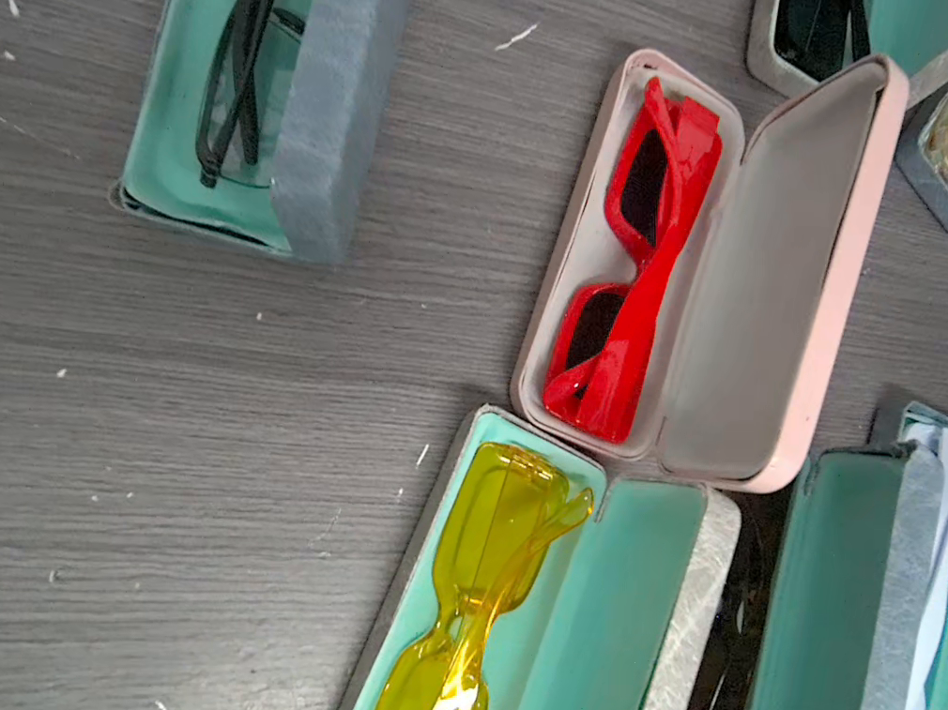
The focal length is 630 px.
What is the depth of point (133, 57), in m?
0.23
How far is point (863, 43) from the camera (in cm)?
30.6
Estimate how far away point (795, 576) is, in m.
0.28
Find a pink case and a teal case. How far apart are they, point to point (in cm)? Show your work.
Pink case: at (769, 262), depth ≈ 24.4 cm
Teal case: at (594, 657), depth ≈ 22.3 cm
Offset across the image ≈ 15.4 cm
Depth offset = 24.4 - 22.3 = 2.1 cm
Straight-line distance = √(offset across the image² + depth offset²) = √(15.4² + 2.1²) = 15.5 cm
